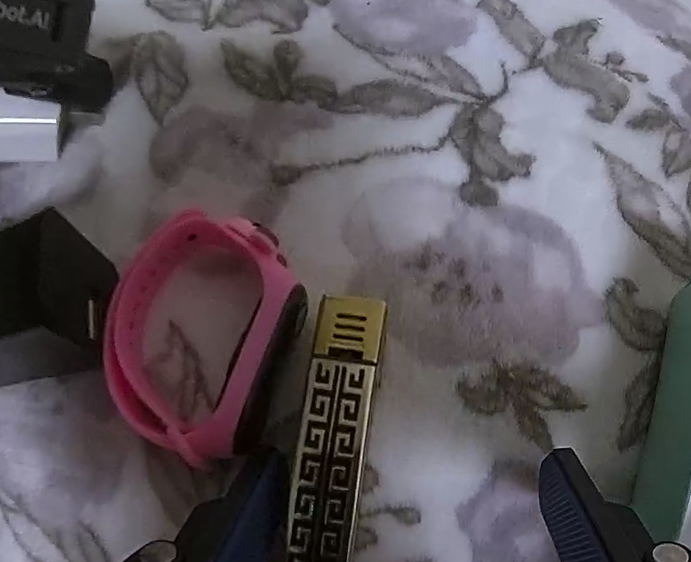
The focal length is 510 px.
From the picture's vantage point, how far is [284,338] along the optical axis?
0.405 ft

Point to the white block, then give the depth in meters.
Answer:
(5, 128), 0.140 meters

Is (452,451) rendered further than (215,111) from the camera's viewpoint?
No

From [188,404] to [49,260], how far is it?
52mm

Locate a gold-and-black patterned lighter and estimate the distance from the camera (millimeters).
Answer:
(331,466), 106 millimeters

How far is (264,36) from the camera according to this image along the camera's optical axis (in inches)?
7.05

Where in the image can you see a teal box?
(681, 400)

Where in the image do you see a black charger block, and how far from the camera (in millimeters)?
[13,309], 97 millimeters

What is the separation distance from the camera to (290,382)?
0.426 feet

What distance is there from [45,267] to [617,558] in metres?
0.127

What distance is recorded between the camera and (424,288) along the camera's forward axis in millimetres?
140

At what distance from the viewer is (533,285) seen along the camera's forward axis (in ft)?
0.460

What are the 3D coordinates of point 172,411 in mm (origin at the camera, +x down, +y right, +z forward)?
(34, -47, 126)

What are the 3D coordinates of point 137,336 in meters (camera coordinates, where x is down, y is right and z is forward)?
(0.014, -0.057, 0.131)

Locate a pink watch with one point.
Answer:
(203,334)

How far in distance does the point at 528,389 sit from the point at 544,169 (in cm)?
7.4

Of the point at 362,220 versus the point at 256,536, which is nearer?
the point at 256,536

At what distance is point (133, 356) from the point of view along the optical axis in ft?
0.408

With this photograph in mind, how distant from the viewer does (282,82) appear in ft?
0.558

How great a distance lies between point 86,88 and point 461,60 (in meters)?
0.135

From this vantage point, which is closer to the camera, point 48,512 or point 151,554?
point 151,554

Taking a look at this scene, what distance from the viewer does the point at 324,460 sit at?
0.107m
